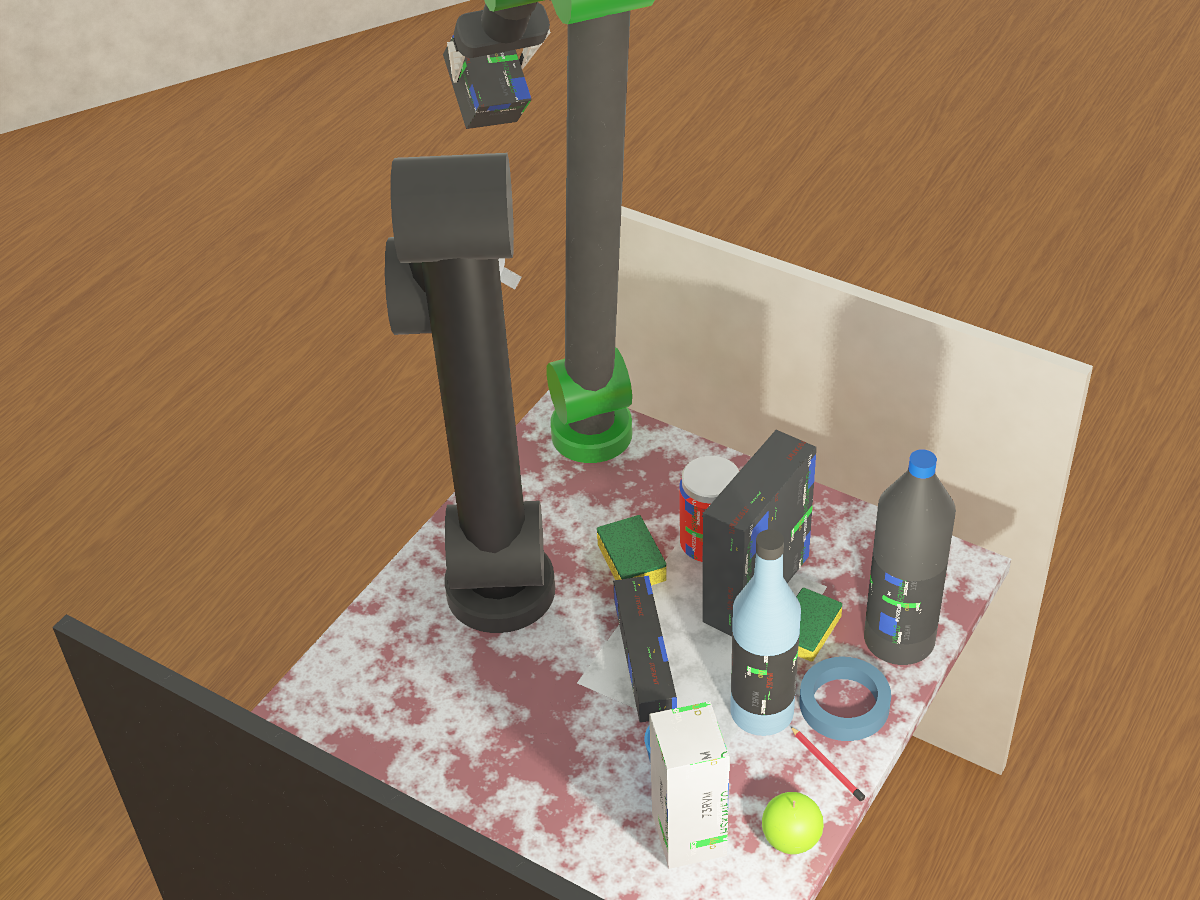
distant one of the point at 814,291, the bottle at 909,564 = point at 814,291
d(the bottle at 909,564, the sponge at 631,550) (m) = 0.39
viewer distance to the box at 490,89 (m) = 2.38
the point at 535,484 depth beyond the point at 767,747 (m) = 0.32
measured distance the box at 490,89 to the point at 476,427 (m) = 0.65
distance from camera to the point at 225,472 (m) = 3.34
closer one (the point at 476,427, the point at 926,412) = point at 476,427
